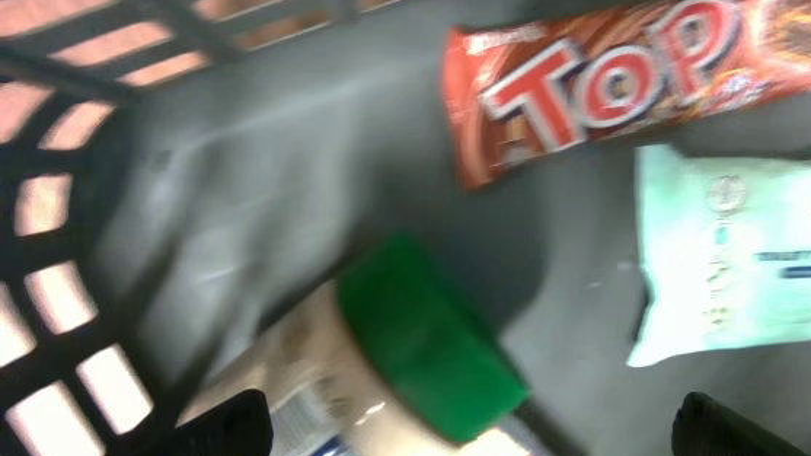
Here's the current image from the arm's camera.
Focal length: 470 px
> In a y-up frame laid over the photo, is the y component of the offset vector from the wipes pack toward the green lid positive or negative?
Negative
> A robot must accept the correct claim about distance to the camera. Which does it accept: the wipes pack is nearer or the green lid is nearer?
The green lid is nearer
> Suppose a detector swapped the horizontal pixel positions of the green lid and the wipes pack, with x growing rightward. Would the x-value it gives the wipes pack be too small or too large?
Too small
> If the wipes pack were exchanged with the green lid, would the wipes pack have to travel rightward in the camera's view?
No
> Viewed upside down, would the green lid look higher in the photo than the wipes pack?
Yes
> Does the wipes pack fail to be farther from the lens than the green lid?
No
